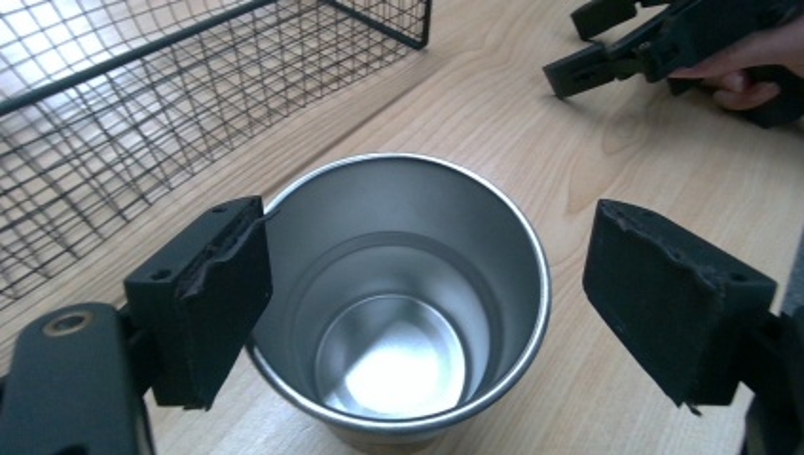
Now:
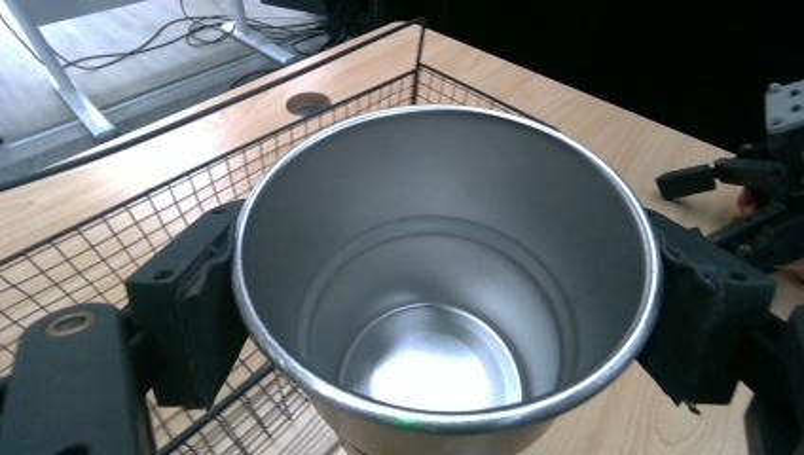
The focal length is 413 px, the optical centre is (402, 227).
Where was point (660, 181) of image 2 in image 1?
[575, 16]
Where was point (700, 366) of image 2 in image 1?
on the gripper
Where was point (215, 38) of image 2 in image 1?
out of view
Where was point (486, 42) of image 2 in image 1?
out of view
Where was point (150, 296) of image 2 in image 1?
on the gripper
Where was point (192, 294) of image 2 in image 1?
on the gripper
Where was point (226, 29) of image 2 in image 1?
out of view
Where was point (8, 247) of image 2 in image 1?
out of view
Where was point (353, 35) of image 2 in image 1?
out of view
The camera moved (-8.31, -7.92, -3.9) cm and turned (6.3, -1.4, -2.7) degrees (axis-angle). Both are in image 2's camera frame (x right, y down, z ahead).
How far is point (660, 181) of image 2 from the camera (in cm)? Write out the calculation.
Match in image 1: (575, 16)
Lens distortion: small
Corrected for the turn = (575, 16) rotated by (-6.3, 1.4, 2.7) degrees = (587, 77)
Parallax in y = 77 − 181 = -104 px
Pixels from centre = 77 − 227 = -150 px
Depth = (focal length × move down − pixels from centre × move ahead) ÷ parallax = (413 × (-7.92) − (-150) × (-3.9)) ÷ (-104) = (-3270.96 − 585) ÷ (-104) = -3855.96 ÷ (-104) = 37.1 cm
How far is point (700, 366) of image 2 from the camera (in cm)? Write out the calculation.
Match in image 1: it moves with the camera, so can't triangulate
Depth by eye ≈ 7.1 cm
